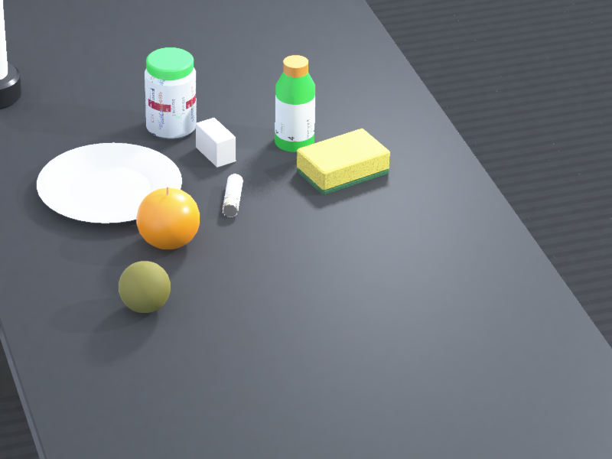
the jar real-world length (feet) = 0.4
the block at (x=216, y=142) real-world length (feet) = 0.2
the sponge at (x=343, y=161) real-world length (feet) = 0.3
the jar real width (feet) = 0.2
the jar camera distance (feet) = 8.3
